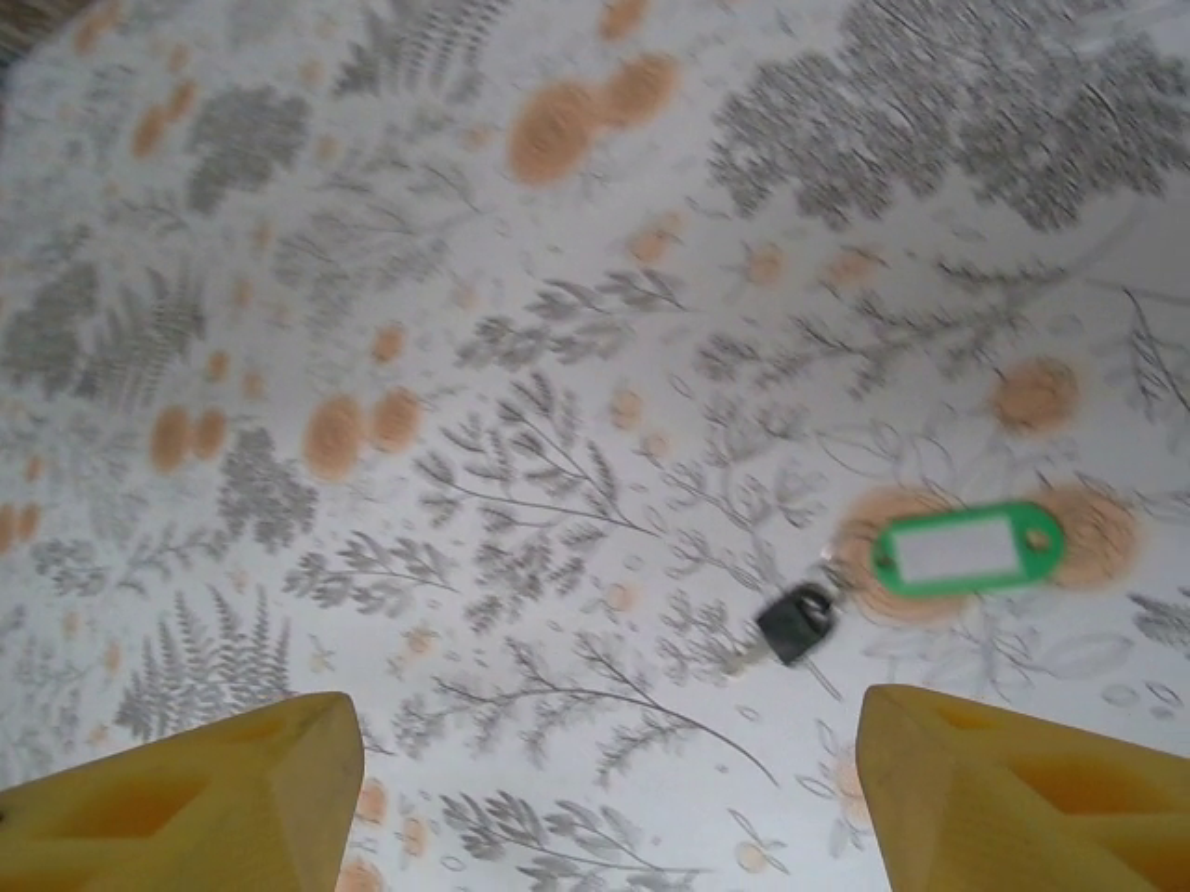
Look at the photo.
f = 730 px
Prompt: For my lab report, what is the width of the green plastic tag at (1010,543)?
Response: about 2.2 centimeters

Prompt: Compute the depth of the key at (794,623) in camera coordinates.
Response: about 22.1 centimeters

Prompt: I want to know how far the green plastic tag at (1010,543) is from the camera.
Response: about 19.6 centimeters

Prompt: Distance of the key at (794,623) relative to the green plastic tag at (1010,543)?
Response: about 6.4 centimeters

